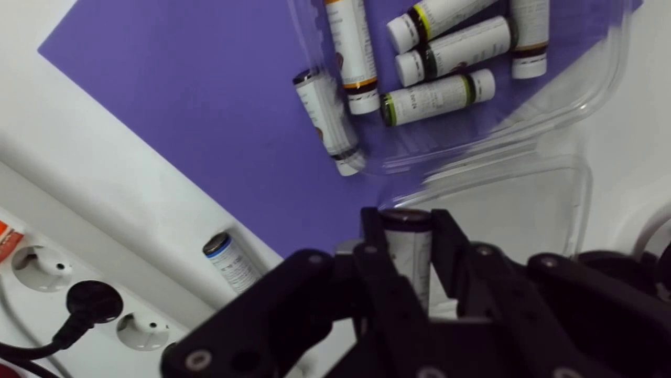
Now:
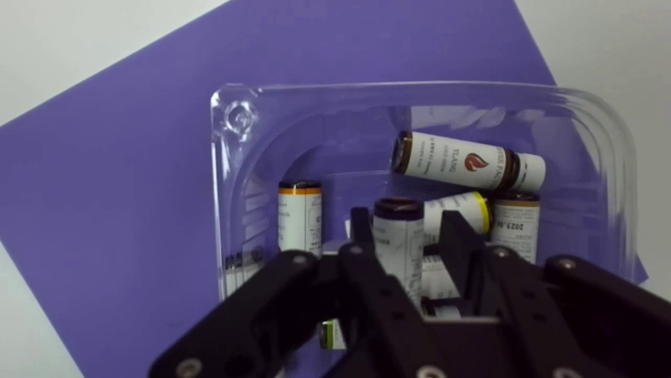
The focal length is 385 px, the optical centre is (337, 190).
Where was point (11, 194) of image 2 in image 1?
[102, 72]
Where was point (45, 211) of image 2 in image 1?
[135, 79]
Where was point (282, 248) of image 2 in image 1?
[340, 53]
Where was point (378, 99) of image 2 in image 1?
out of view
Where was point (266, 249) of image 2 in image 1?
[323, 63]
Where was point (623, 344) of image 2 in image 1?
on the gripper
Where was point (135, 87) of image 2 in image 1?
out of view
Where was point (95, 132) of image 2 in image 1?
out of view
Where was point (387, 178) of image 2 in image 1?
out of view
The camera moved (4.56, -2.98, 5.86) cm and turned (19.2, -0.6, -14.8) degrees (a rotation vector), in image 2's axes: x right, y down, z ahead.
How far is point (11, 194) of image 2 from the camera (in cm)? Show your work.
In image 1: (102, 72)
Lens distortion: small
Without the rotation = (102, 72) rotated by (-19.2, 0.6, 14.8) degrees = (142, 152)
Parallax in x = 142 - 11 = 131 px
Pixels from centre = 142 - 337 = -195 px
Depth = (focal length · move right - pixels from centre · move ahead) / parallax = (385 · 4.56 - (-195) · 5.86) / 131 = (1755.6 - (-1142.7)) / 131 = 2898.3 / 131 = 22.1 cm
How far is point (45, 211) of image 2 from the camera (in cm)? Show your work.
In image 1: (135, 79)
Lens distortion: small
Without the rotation = (135, 79) rotated by (-19.2, 0.6, 14.8) degrees = (168, 166)
Parallax in x = 168 - 45 = 123 px
Pixels from centre = 168 - 337 = -169 px
Depth = (focal length · move right - pixels from centre · move ahead) / parallax = (385 · 4.56 - (-169) · 5.86) / 123 = (1755.6 - (-990.34)) / 123 = 2745.94 / 123 = 22.3 cm
